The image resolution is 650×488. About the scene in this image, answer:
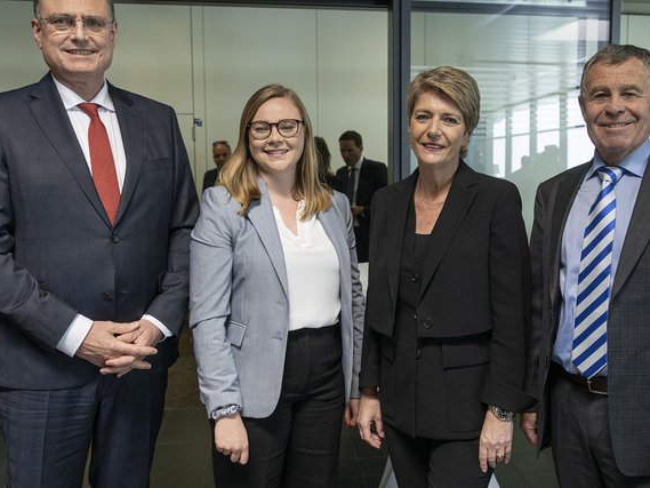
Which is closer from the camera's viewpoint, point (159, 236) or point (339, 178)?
point (159, 236)

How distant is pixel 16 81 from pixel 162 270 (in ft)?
22.2

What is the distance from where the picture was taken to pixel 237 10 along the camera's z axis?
26.3 ft

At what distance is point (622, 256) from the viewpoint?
1599 mm

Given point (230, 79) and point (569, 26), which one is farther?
point (230, 79)

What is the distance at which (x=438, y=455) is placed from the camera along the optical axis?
1748 millimetres

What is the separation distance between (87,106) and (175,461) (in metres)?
2.39

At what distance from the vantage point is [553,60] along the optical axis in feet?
12.1

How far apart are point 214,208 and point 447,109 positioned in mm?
734

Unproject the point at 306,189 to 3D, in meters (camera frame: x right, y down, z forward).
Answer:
(-0.06, -0.18, 2.01)

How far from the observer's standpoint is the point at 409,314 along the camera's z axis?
175 centimetres

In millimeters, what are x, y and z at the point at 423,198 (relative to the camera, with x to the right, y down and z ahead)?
(296, -138, 1854)

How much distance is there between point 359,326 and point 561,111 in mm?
2375

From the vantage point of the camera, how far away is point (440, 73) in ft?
5.66

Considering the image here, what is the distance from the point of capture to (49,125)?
1.79 m

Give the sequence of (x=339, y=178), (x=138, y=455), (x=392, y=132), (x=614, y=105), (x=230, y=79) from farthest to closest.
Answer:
(x=230, y=79) → (x=339, y=178) → (x=392, y=132) → (x=138, y=455) → (x=614, y=105)

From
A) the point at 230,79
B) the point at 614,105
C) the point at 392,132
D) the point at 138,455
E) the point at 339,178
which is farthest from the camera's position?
the point at 230,79

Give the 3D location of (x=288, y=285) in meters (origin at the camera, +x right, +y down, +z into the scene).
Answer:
(-0.11, 0.12, 1.84)

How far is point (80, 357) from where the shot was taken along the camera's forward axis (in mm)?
1780

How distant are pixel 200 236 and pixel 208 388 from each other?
1.44ft

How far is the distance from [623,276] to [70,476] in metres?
1.67

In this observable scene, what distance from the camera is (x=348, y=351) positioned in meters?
1.95

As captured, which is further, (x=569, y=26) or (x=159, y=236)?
(x=569, y=26)
